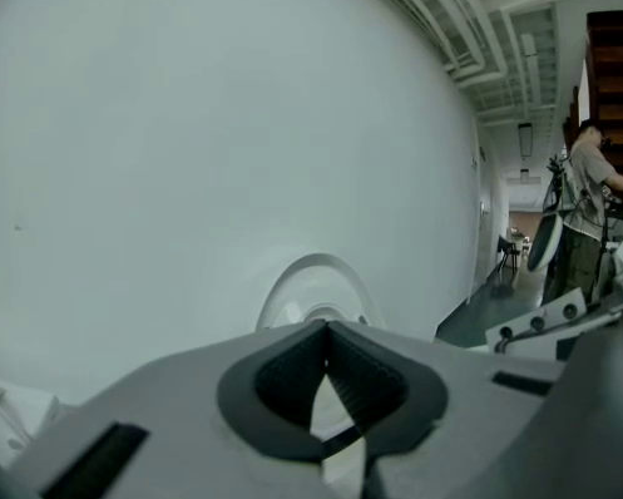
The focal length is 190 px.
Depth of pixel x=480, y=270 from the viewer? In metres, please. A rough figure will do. 1.95 metres.
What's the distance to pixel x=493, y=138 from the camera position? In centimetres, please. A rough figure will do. 210 centimetres.
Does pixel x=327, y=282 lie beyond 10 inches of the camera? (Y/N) Y.
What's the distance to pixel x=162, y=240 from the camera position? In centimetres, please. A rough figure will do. 34 centimetres.
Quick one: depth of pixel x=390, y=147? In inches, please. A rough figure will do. 26 inches.
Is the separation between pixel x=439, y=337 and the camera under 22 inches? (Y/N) N.
